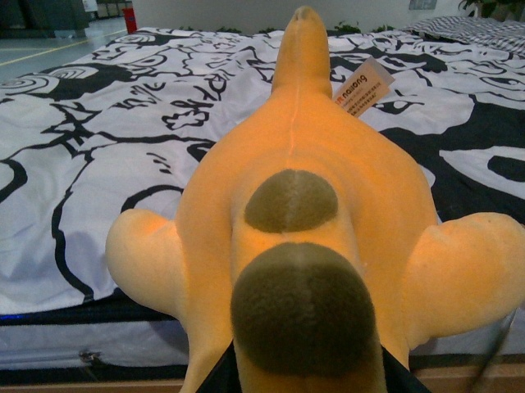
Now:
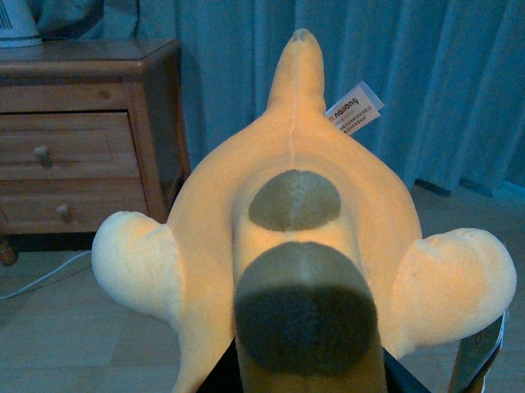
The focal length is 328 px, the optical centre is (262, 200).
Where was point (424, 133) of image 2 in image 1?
hidden
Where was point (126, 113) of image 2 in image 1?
hidden
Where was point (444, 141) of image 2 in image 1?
hidden
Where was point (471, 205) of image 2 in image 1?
hidden
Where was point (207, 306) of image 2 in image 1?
moved
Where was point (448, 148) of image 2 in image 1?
hidden
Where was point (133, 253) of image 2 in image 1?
moved
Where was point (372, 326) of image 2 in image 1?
on the gripper
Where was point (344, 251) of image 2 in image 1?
on the gripper
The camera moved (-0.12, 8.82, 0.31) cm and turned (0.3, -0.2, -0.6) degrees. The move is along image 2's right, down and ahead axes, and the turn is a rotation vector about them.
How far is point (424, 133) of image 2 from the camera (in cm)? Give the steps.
In image 1: hidden, so can't triangulate
Estimated depth ~ 104.9 cm
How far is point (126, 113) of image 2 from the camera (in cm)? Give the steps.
In image 1: hidden, so can't triangulate
Estimated depth ~ 68.1 cm
